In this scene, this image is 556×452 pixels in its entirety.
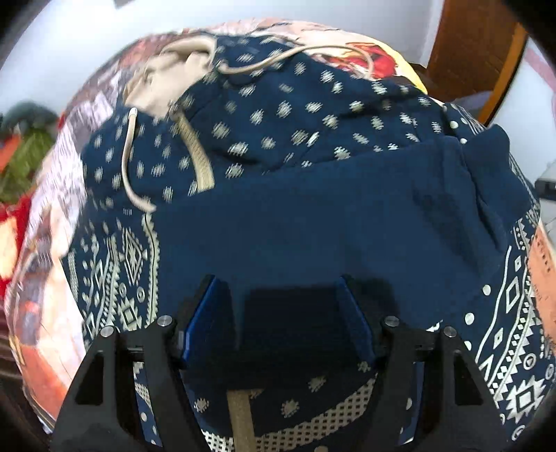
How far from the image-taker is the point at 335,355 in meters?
0.10

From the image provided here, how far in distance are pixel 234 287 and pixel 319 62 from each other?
0.18 metres

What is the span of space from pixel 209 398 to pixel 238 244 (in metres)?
0.10

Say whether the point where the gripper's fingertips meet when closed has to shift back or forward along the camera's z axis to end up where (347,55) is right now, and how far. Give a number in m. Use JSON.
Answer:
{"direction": "forward", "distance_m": 0.095}

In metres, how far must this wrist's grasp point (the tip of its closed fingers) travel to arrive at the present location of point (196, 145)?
0.10

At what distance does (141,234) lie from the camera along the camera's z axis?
0.464 feet

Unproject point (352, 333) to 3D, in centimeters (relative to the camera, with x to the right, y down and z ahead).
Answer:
(3.3, 4.8, 8.1)

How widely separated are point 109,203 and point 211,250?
11.2 cm

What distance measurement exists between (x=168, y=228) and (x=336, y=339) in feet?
0.42

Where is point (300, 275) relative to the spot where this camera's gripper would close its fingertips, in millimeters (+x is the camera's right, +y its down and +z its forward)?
(13, -7, -17)

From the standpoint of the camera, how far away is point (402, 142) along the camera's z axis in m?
0.13

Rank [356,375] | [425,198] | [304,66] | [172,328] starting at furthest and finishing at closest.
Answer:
[304,66], [425,198], [356,375], [172,328]

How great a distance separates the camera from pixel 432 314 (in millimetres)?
88

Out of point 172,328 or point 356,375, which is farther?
point 356,375

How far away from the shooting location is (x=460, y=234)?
0.327 feet

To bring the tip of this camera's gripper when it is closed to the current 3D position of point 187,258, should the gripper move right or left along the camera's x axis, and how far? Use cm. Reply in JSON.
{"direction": "left", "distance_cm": 5.9}

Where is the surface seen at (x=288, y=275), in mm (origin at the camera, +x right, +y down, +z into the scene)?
(6, 29, 115)

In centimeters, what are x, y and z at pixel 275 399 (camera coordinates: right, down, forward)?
(-0.2, 10.0, 9.1)

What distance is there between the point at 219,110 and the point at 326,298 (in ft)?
0.43

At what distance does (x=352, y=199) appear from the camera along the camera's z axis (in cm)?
11.9

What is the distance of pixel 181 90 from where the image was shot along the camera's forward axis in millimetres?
139

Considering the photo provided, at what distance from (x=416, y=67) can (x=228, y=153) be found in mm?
2316

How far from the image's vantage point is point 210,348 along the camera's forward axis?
107 mm

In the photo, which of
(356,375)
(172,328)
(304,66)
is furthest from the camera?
(304,66)

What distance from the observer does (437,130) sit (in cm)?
12.6

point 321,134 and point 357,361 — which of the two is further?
point 321,134

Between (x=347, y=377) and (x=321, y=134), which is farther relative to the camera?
(x=321, y=134)
